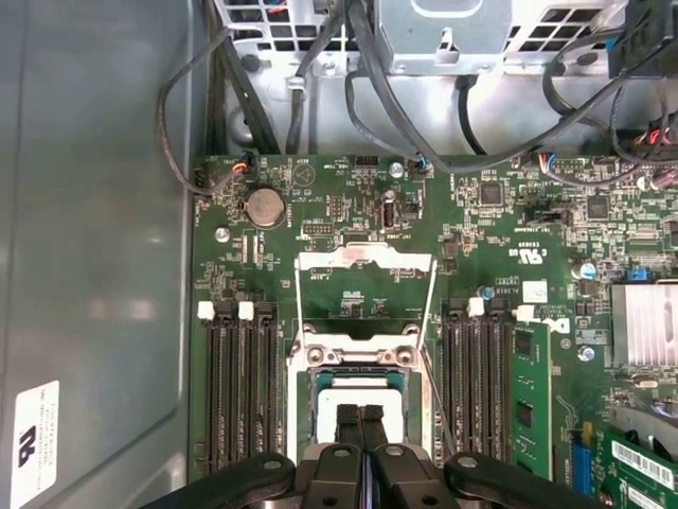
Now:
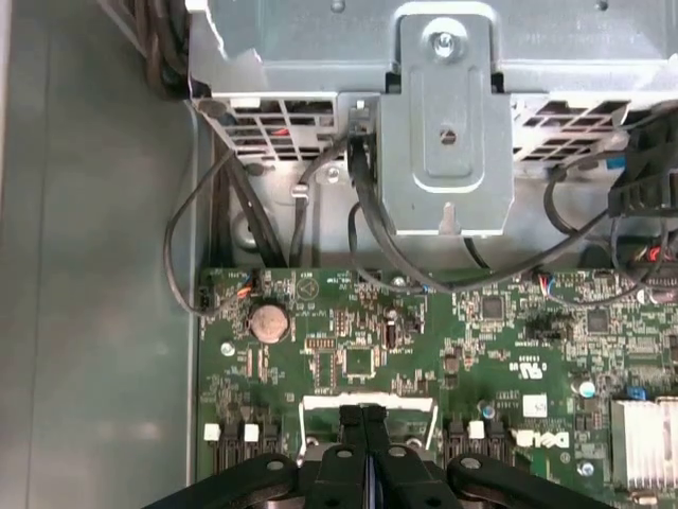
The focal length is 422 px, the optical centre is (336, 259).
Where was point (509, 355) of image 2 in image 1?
[508, 241]
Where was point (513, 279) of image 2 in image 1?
[512, 164]
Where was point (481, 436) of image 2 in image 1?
[481, 312]
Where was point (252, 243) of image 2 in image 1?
[248, 137]
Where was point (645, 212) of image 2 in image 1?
[647, 65]
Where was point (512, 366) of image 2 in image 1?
[511, 252]
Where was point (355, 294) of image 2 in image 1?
[352, 179]
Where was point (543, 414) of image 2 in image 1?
[544, 299]
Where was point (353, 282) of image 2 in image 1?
[350, 168]
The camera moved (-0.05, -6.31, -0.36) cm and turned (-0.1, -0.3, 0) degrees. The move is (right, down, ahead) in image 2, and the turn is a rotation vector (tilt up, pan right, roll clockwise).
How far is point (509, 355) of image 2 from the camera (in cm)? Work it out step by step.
In image 1: (508, 241)
Lens distortion: small
Without the rotation = (508, 241) rotated by (0.1, 0.3, 0) degrees = (511, 240)
Parallax in y = 240 - 355 = -115 px
Pixels from centre = 240 - 259 = -19 px
Depth = (focal length * move down - pixels from centre * move ahead) / parallax = (422 * (-6.31) - (-19) * (-0.36)) / (-115) = (-2662.82 - 6.84) / (-115) = -2669.66 / (-115) = 23.2 cm
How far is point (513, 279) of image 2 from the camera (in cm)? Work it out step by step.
In image 1: (512, 164)
Lens distortion: small
Without the rotation = (512, 164) rotated by (0.1, 0.3, 0) degrees = (515, 163)
Parallax in y = 163 - 279 = -116 px
Pixels from centre = 163 - 259 = -96 px
Depth = (focal length * move down - pixels from centre * move ahead) / parallax = (422 * (-6.31) - (-96) * (-0.36)) / (-116) = (-2662.82 - 34.56) / (-116) = -2697.38 / (-116) = 23.3 cm
